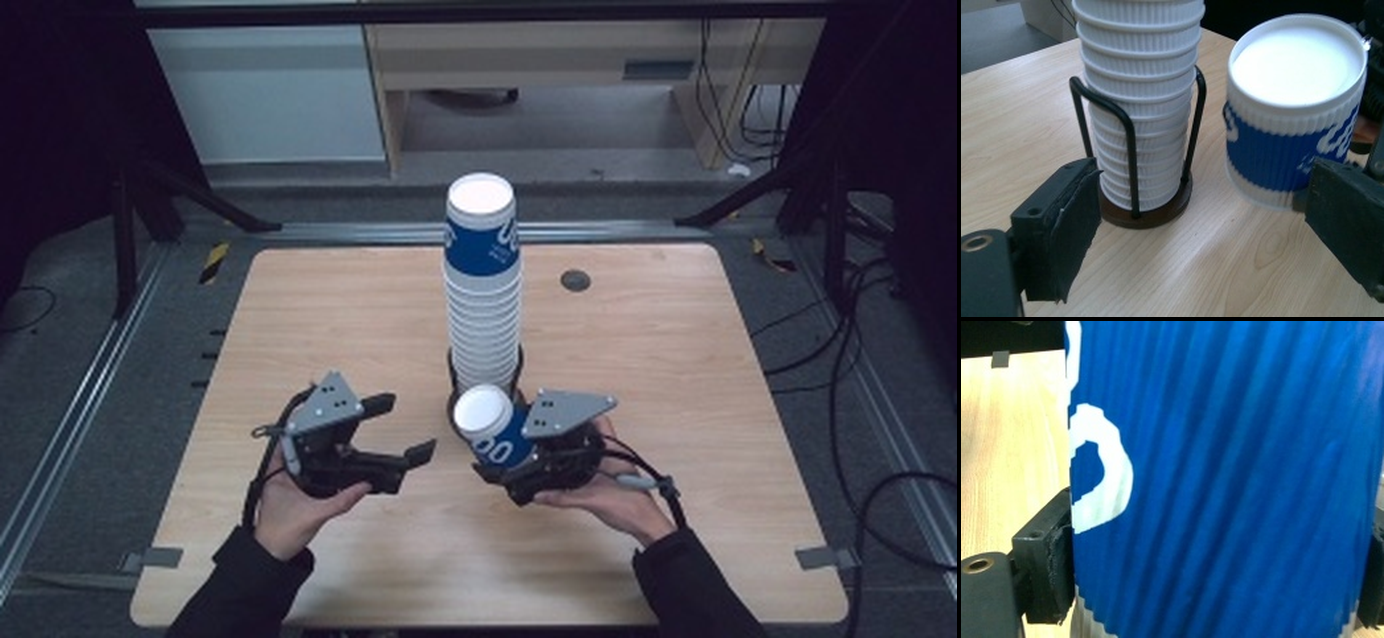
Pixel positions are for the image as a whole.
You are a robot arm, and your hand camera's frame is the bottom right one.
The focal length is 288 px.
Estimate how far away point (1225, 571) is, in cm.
5.2
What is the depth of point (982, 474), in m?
0.24
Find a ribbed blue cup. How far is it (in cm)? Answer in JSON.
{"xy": [1228, 473], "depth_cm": 4.8}
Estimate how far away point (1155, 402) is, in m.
0.05
